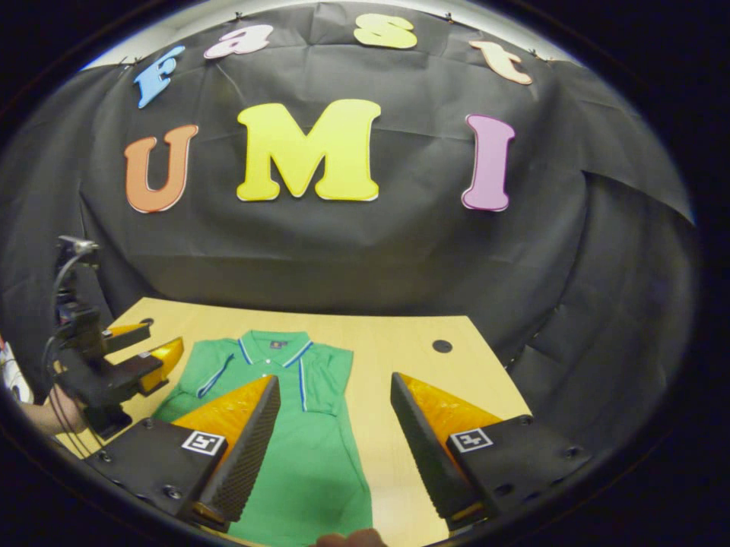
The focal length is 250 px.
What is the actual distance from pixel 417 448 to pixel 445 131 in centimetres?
69.2

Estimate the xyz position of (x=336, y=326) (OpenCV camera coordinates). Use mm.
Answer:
(-75, 162, 647)

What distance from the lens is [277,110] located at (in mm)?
456

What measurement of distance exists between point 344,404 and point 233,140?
728 millimetres

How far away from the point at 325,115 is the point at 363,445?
78.6 cm

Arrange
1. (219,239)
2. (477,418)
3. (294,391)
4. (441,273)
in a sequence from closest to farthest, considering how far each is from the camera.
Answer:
1. (477,418)
2. (294,391)
3. (219,239)
4. (441,273)

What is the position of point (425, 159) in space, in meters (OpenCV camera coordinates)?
(0.159, -0.321, 0.538)

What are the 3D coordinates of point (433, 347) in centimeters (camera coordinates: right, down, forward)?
(18.2, 21.4, 59.2)

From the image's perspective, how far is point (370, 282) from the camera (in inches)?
26.35

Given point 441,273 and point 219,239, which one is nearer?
point 219,239

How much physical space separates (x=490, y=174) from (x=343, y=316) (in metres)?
0.619

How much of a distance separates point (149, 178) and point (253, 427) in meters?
0.784

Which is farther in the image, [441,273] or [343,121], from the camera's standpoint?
[441,273]

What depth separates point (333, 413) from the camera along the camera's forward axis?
0.365 meters

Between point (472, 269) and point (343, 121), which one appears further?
point (472, 269)

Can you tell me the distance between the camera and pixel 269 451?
26.9cm

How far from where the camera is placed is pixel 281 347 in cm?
52.6

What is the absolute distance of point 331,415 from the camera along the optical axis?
36.4 centimetres

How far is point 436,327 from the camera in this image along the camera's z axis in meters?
0.681

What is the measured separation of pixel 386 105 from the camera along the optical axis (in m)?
0.481

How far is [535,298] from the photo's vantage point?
0.739 metres

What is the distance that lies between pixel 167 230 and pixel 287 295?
0.425 m

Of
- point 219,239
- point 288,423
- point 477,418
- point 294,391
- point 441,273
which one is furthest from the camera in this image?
point 441,273
